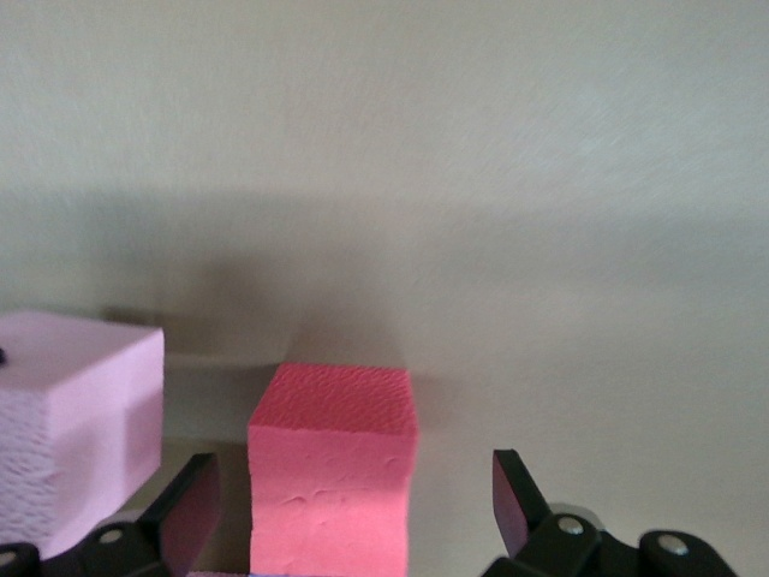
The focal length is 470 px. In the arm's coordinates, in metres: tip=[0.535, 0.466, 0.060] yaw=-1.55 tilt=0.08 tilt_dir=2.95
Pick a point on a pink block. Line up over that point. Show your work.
Pink block: at (332, 429)
Spot straight below the gripper: (356, 459)
Error right in the image ≈ -0.009 m
Error up in the image ≈ 0.012 m
Image right, in the arm's axes = (cos(yaw), sin(yaw)) = (cos(-1.55), sin(-1.55)) = (0.021, -1.000)
Image up, in the arm's axes = (-sin(yaw), cos(yaw)) = (1.000, 0.021)
Move = error right · image right + error up · image up = -0.009 · (0.021, -1.000) + 0.012 · (1.000, 0.021) = (0.012, 0.009) m
Goal = tip + move = (0.535, 0.466) + (0.012, 0.009) = (0.547, 0.475) m
Length of the move = √(0.012² + 0.009²) = 0.015 m
Lined up already (within 0.02 m)? 0.015 < 0.02, so yes
